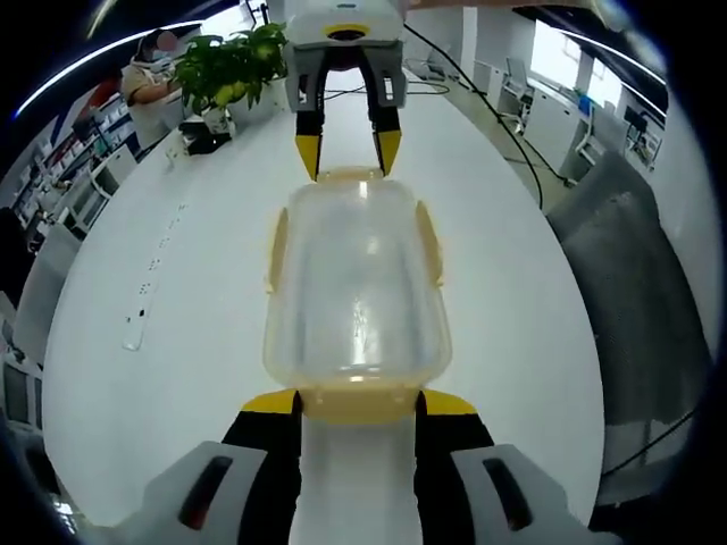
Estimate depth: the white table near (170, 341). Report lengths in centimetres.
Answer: Roughly 20.9 centimetres.
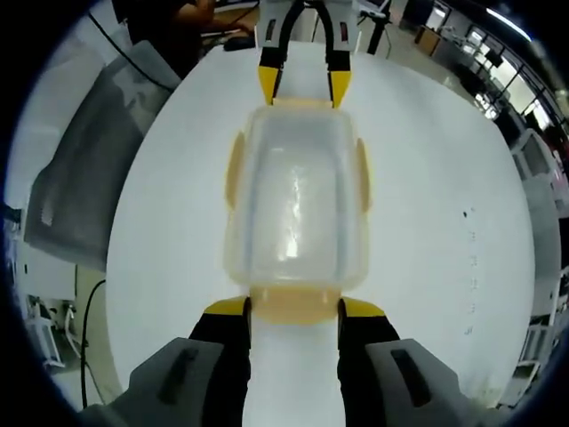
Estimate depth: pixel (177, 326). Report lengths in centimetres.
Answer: Roughly 16.6 centimetres.
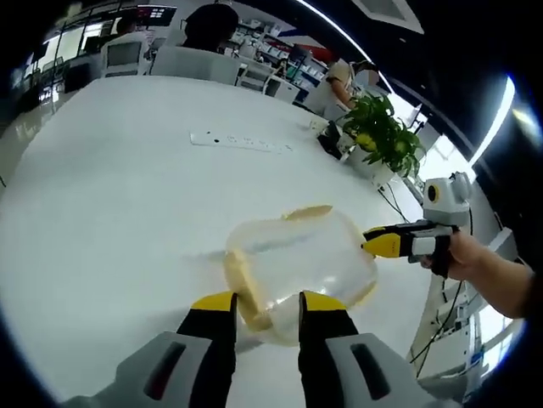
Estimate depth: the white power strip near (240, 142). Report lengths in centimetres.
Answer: Roughly 37.3 centimetres.
